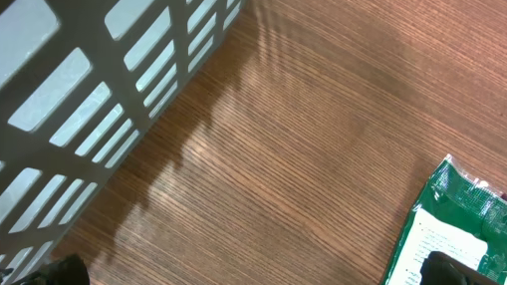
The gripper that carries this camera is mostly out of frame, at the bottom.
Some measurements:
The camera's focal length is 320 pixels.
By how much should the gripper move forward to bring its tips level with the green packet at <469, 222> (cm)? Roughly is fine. ~12 cm
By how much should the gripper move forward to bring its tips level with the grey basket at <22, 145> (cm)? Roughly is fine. ~2 cm
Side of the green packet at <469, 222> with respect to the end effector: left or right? right
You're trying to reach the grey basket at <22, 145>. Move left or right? left
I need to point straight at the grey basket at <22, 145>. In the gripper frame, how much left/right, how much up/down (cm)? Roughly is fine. left 7 cm; up 3 cm
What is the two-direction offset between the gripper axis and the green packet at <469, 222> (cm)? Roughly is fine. right 15 cm; down 7 cm
